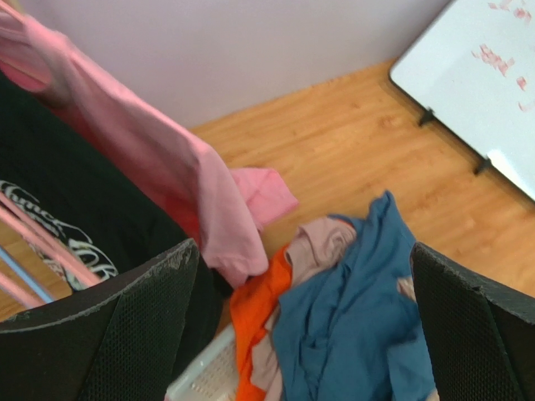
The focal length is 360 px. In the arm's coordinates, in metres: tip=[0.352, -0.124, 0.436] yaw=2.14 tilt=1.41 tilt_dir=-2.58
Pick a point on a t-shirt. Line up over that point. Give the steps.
T-shirt: pixel (22, 142)
Where the gripper would land: (284, 360)
Gap right in the image: about -0.183 m
Gap up in the image: about 0.092 m
Image right, in the arm's axes = (cos(yaw), sin(yaw)) = (cos(2.14), sin(2.14)) = (-0.539, 0.842)
Image up, in the arm's axes = (-sin(yaw), cos(yaw)) = (-0.842, -0.539)
Move = gap right * image right + gap up * image up = -0.183 * (-0.539, 0.842) + 0.092 * (-0.842, -0.539) = (0.021, -0.204) m
New position = tip + move = (0.352, -0.124) + (0.021, -0.204) = (0.373, -0.328) m
Distance to move = sqrt(0.021^2 + (-0.204)^2) = 0.205 m
Lined up to begin with (within 0.02 m)? 0.205 >= 0.02, so no
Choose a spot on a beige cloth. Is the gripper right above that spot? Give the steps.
Beige cloth: pixel (326, 235)
Where the gripper would land: (284, 360)
Gap right in the image: about 0.048 m
Gap up in the image: about 0.143 m
Image right, in the arm's axes = (cos(yaw), sin(yaw)) = (cos(2.14), sin(2.14)) = (-0.539, 0.842)
Image up, in the arm's axes = (-sin(yaw), cos(yaw)) = (-0.842, -0.539)
Move = gap right * image right + gap up * image up = 0.048 * (-0.539, 0.842) + 0.143 * (-0.842, -0.539) = (-0.146, -0.037) m
New position = tip + move = (0.352, -0.124) + (-0.146, -0.037) = (0.206, -0.161) m
Distance to move = sqrt((-0.146)^2 + (-0.037)^2) = 0.151 m
Lined up (within 0.02 m)? 0.151 >= 0.02, so no
